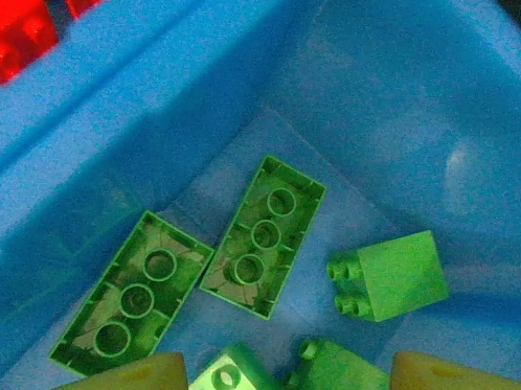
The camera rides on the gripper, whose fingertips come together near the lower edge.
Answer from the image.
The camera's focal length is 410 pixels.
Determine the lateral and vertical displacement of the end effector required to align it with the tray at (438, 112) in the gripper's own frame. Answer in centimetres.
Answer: Move 4.7 cm right and 4.6 cm up.
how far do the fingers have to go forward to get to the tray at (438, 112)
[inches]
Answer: About 2.5 in.
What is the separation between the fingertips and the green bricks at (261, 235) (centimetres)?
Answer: It's 9.1 cm.
